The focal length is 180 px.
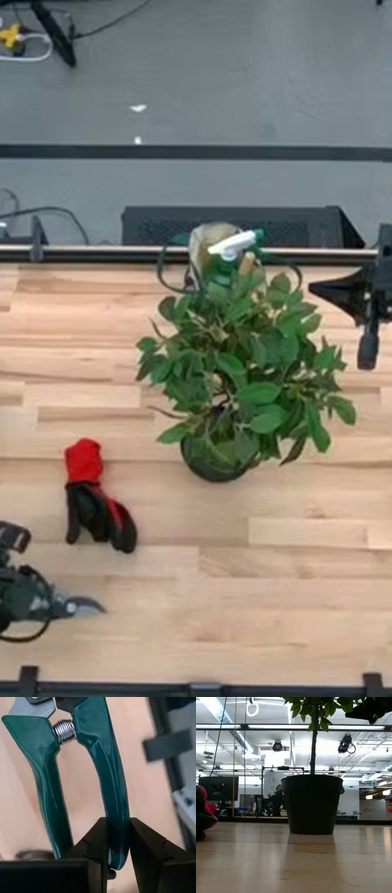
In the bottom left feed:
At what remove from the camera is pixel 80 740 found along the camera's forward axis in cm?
8.6

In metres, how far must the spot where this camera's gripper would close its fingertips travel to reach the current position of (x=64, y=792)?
0.093

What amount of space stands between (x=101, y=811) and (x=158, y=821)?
0.075 meters

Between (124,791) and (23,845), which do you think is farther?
(23,845)

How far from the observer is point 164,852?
0.063 m

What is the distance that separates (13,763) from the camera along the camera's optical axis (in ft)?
0.558

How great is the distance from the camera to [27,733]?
8.6 cm

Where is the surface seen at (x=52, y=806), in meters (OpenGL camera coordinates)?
(-0.023, -0.006, -0.091)

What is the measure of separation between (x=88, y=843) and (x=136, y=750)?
0.152m

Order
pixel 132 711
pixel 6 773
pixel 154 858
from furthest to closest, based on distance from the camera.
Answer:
pixel 132 711 > pixel 6 773 > pixel 154 858

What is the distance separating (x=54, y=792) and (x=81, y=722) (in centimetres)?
3.7

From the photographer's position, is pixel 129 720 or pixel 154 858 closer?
pixel 154 858

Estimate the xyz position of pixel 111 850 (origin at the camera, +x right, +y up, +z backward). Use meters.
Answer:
(0.007, -0.030, -0.094)

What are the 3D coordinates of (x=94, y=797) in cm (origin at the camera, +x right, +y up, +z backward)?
(-0.4, -0.3, -19.4)

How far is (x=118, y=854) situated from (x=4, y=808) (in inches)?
5.19

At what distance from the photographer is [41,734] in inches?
3.38

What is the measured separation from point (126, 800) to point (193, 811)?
14.3 centimetres

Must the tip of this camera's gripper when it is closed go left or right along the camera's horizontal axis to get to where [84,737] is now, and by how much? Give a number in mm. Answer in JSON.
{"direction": "left", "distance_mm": 20}

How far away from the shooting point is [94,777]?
0.625 ft

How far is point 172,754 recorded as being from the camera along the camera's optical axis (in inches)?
7.99

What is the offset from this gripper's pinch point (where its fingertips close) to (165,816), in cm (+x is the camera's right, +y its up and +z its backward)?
(7.2, -0.7, -10.9)

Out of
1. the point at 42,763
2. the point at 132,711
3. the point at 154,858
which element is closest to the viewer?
the point at 154,858

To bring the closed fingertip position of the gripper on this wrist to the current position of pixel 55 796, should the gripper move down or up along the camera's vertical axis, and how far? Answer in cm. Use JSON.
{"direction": "up", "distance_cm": 1.9}

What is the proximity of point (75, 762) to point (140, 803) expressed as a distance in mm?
89

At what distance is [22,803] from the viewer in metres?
0.177

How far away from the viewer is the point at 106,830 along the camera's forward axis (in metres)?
0.085
